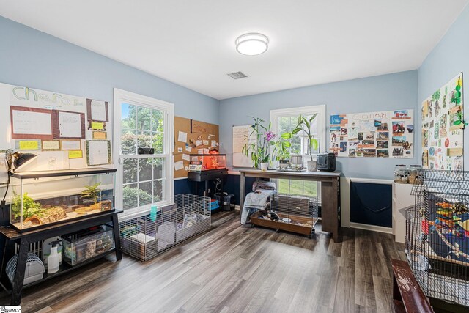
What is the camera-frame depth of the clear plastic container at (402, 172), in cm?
294.5
